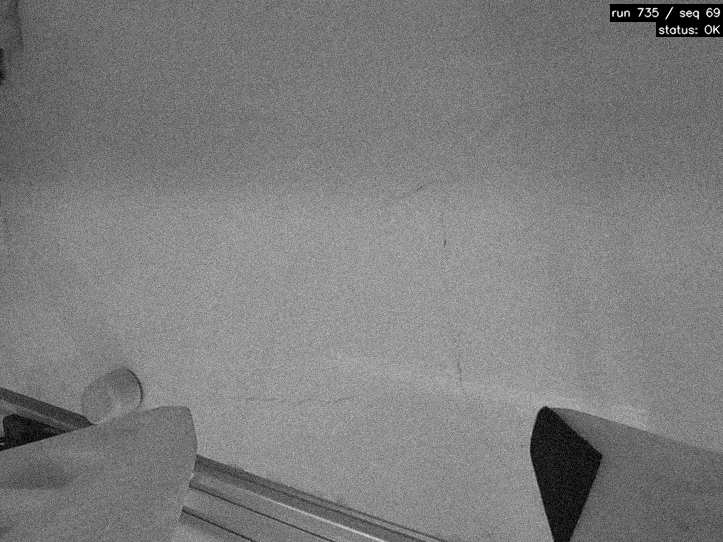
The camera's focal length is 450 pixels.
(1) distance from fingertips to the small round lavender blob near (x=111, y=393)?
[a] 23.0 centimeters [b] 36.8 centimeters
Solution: [b] 36.8 centimeters
